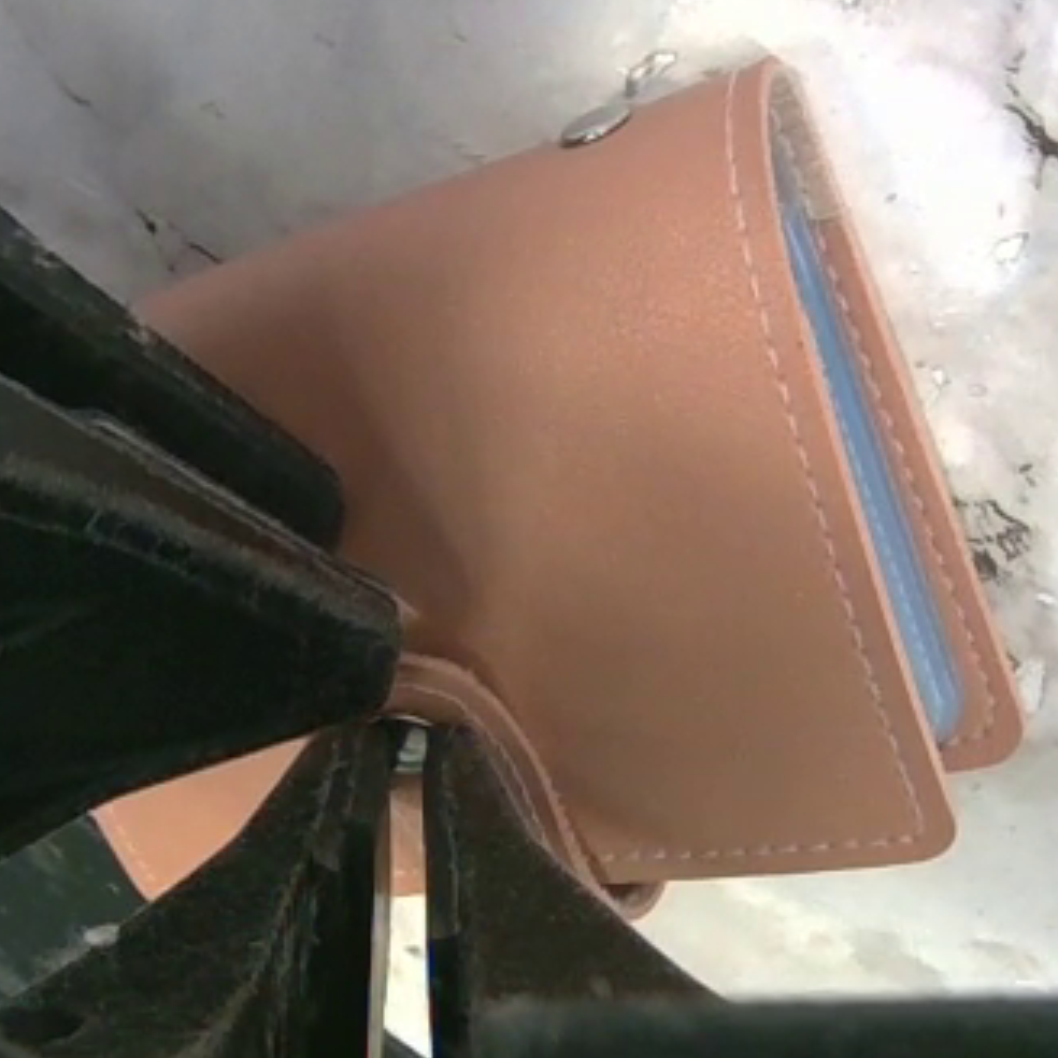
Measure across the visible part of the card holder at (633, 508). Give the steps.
Real size ~ 7.4 cm
Edge pixels: (461, 178), (731, 872)
Apparent size = sqrt((731 - 461)**2 + (872 - 178)**2) = 745 px
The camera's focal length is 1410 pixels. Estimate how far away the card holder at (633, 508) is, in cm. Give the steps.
Distance = focal length * real size / apparent size = 1410 * 7.4 / 745 = 14.0 cm
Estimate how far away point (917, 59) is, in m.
0.119
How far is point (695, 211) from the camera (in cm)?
11.5
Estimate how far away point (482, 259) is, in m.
0.124
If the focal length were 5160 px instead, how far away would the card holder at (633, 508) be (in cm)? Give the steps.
Distance = focal length * real size / apparent size = 5160 * 7.4 / 745 = 51.3 cm
